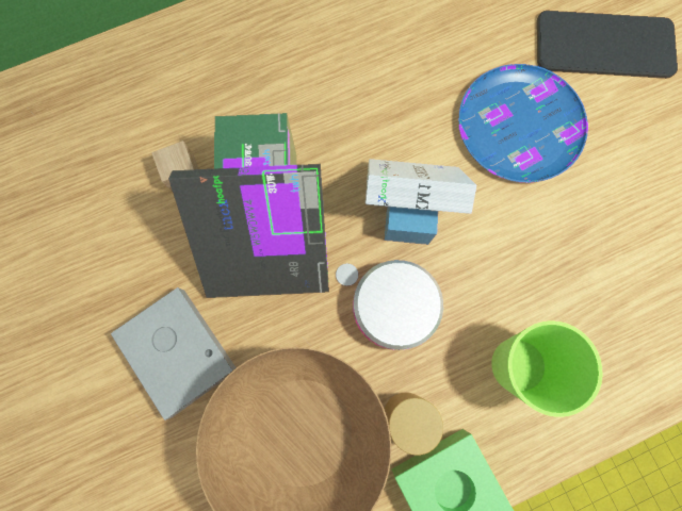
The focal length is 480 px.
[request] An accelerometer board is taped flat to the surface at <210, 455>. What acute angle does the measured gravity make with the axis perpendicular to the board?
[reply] Approx. 78 degrees
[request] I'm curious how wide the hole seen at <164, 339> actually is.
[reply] Approx. 0.9 inches
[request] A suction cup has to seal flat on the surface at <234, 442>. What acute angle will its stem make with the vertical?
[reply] Approx. 51 degrees
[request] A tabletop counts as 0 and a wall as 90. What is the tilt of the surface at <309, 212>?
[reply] Approx. 53 degrees
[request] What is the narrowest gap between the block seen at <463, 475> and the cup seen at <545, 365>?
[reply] Approx. 2.0 inches
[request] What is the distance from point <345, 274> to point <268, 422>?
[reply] Approx. 6.3 inches
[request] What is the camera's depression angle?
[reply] Approx. 78 degrees
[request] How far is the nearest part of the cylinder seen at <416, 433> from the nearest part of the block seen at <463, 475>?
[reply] Approx. 0.5 inches
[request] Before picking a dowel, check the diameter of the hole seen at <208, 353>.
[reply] Approx. 0.3 inches
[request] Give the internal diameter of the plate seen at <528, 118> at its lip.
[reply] Approx. 5.3 inches
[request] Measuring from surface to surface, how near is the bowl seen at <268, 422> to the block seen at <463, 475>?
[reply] Approx. 0.8 inches
